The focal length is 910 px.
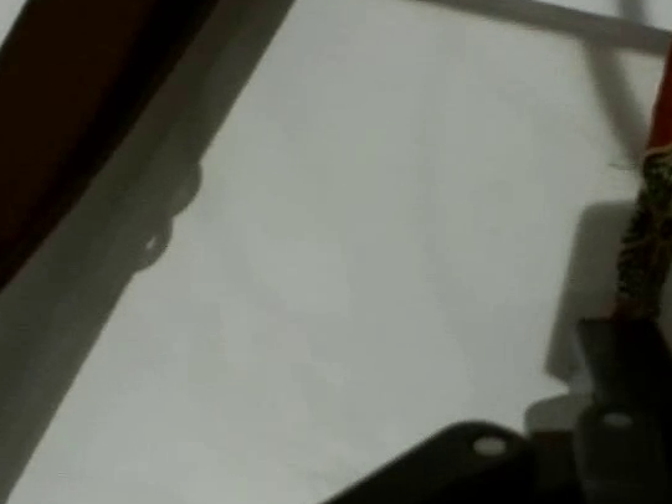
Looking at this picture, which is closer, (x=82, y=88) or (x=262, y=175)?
(x=82, y=88)

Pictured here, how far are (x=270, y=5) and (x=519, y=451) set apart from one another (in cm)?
13.4

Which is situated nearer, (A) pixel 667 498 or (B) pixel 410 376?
(A) pixel 667 498

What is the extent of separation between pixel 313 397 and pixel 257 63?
0.077 m

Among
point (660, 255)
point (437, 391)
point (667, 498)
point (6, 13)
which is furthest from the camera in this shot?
point (6, 13)

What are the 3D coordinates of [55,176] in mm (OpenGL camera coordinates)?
(-50, 13, -172)

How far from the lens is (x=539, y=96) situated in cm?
19.6

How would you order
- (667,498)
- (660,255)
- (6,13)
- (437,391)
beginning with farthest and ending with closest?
1. (6,13)
2. (437,391)
3. (660,255)
4. (667,498)

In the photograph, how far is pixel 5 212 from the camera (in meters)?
0.172

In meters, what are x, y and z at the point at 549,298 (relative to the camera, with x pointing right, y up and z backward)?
(0.045, -0.010, -0.186)

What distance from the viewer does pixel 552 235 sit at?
0.620 ft

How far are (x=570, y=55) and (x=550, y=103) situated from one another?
12 mm

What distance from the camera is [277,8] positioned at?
21.4cm

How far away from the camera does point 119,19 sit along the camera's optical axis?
176mm

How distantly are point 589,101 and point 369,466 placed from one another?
0.091 metres

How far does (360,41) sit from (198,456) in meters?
0.098

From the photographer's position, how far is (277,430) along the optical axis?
0.634 ft

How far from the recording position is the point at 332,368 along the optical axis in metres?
0.193

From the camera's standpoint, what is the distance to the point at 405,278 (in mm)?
194

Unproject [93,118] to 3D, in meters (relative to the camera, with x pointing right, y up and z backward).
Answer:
(-0.044, 0.024, -0.174)

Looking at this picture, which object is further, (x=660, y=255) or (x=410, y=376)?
(x=410, y=376)

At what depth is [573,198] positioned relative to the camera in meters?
0.190

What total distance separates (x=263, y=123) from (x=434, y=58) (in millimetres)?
41
